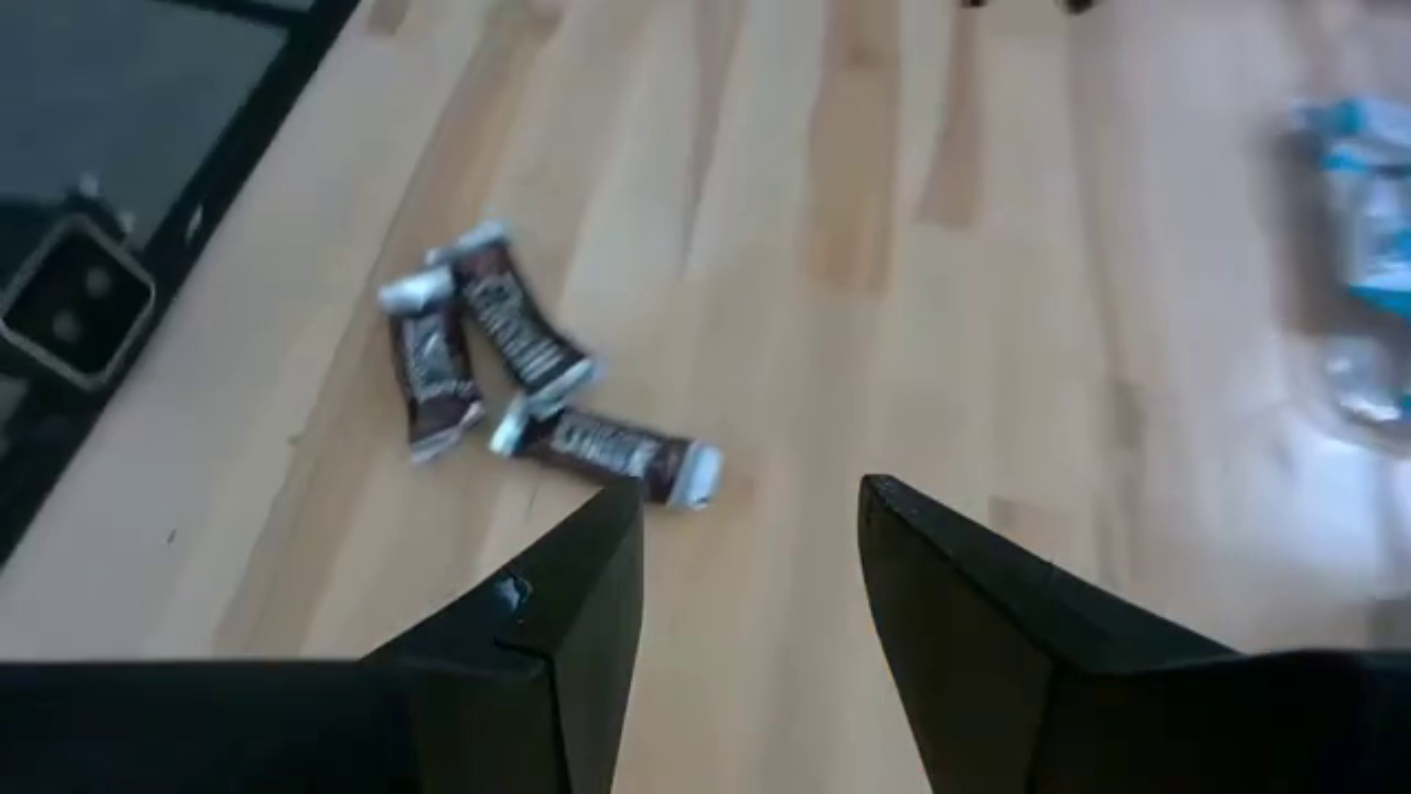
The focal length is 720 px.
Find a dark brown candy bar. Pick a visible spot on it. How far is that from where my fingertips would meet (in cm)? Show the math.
Where the fingertips would meet: at (771, 515), depth ≈ 10.9 cm
Dark brown candy bar: at (580, 442), depth ≈ 24.9 cm
Ahead = object depth - fingertip depth = 24.9 - 10.9 = 14.0 cm
Right of the fingertips ≈ -5.2 cm
Down from the fingertips ≈ -0.1 cm
Total distance = sqrt(ahead^2 + right^2 + down^2) = sqrt(14.0^2 + (-5.2)^2 + (-0.1)^2) = 14.9 cm
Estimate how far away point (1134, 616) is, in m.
0.07
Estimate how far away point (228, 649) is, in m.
0.22
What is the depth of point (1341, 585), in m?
0.27
